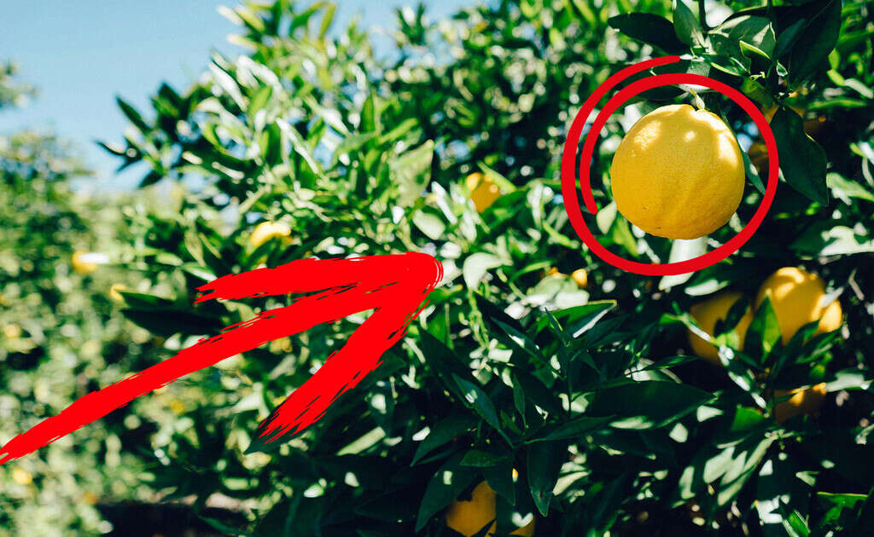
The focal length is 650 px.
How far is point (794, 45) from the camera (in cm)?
36.8
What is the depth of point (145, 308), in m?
0.570
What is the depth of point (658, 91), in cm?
40.0
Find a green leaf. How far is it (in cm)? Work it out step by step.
Location: (646, 403)
Edges: (586, 407), (713, 398)
Span in pixels = √((713 - 586)² + (407 - 398)²) = 127 px
True span ≈ 7.5 cm
Distance = focal length × true span / span in pixels = 650 × 7.5 / 127 = 38.4 cm
